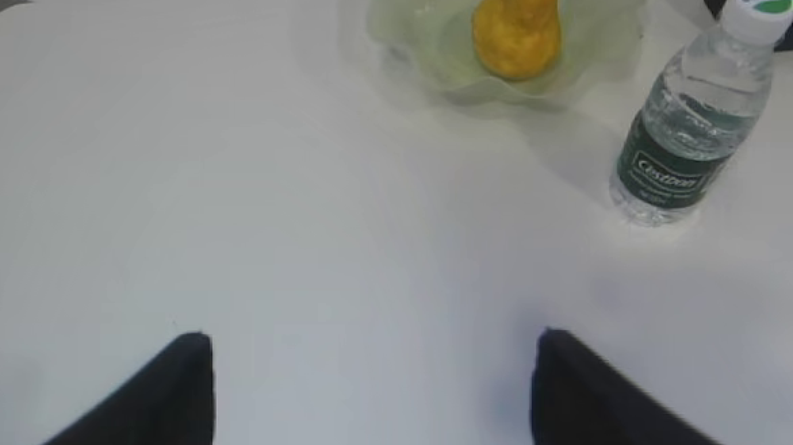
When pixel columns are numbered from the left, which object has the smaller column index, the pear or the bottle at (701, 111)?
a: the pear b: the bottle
a
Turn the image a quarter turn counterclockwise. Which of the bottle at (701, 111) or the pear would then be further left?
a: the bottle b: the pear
b
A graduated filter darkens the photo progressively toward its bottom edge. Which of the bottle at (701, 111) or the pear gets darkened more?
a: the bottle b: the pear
a
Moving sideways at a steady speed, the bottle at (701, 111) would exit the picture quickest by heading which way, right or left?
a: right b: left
a
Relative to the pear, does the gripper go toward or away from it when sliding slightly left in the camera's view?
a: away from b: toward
a
